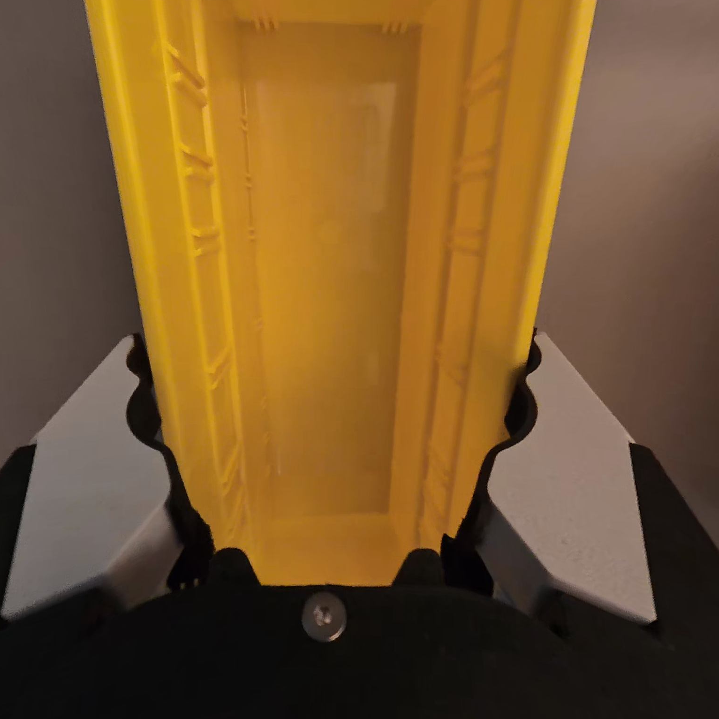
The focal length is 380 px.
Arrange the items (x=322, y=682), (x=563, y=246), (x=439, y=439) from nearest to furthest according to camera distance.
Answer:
(x=322, y=682)
(x=439, y=439)
(x=563, y=246)

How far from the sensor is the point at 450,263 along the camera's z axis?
0.146 meters

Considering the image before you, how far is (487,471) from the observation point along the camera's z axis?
77 millimetres

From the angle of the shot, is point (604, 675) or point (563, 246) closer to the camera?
point (604, 675)

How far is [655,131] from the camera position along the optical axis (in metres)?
0.188

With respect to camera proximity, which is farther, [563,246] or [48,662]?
[563,246]

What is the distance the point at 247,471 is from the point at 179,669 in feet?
0.453

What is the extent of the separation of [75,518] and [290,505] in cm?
18.4

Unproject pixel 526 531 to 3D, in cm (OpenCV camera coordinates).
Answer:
(2.8, 2.9, 6.6)

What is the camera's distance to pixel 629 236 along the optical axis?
20.5cm

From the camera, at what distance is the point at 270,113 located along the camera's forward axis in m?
0.162

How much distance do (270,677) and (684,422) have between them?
0.295 meters

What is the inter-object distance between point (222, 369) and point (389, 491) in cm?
14.6

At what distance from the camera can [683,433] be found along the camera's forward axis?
9.95 inches

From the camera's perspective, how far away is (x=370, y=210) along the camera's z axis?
18.1cm

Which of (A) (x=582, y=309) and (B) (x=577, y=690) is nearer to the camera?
(B) (x=577, y=690)

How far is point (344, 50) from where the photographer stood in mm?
157

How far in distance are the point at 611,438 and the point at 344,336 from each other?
13.6 cm

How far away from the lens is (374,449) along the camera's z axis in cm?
23.0

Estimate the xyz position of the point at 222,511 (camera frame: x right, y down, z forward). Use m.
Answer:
(-0.055, 0.061, 0.148)

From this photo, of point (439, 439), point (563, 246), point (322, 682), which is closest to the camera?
point (322, 682)

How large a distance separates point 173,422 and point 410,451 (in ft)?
0.410

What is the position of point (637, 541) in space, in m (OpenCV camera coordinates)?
(0.046, 0.030, 0.066)
